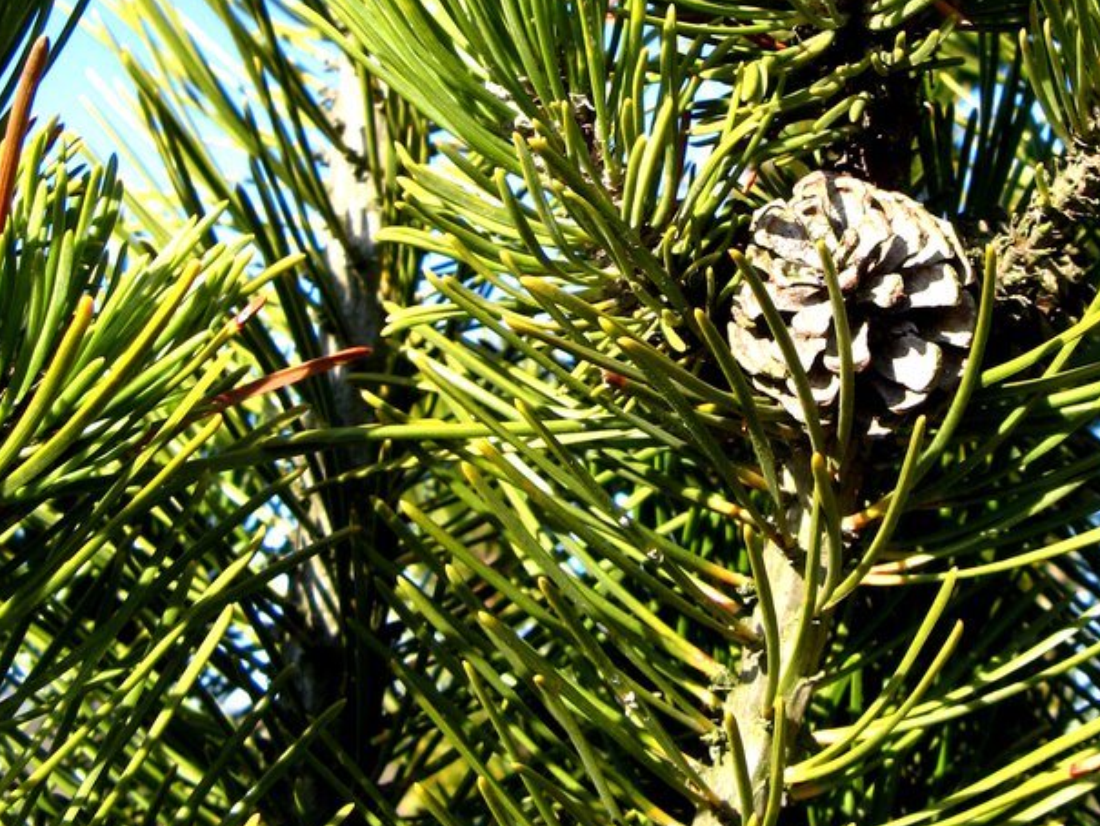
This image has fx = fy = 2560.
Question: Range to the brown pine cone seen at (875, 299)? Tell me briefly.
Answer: Maybe 41.6cm.

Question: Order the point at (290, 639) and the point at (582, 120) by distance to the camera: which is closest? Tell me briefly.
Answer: The point at (582, 120) is in front.

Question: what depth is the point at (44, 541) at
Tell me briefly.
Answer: Around 41.0cm.

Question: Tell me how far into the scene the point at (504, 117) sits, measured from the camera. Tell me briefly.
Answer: 42.4cm, roughly.

